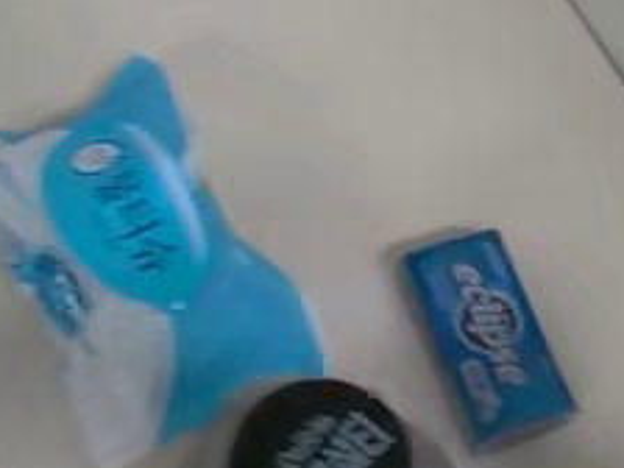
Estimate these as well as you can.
**Question:** What does the small blue box measure lengthwise?
**Answer:** 3.1 inches.

**Question:** Let me know whether the small blue box exceeds 1 inch in width.
**Answer:** Yep.

**Question:** please estimate depth for the small blue box
**Answer:** 15.4 inches.

